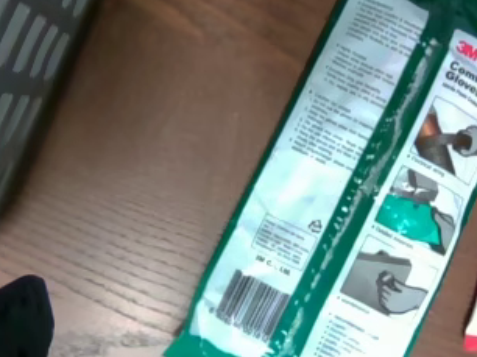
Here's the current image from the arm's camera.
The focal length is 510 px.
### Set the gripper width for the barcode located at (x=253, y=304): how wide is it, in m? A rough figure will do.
roughly 0.04 m

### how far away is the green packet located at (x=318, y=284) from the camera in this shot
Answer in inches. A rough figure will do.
roughly 12 in

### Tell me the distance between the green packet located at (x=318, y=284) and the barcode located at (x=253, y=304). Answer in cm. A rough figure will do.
roughly 4 cm

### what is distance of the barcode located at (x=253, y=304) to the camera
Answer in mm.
roughly 301 mm

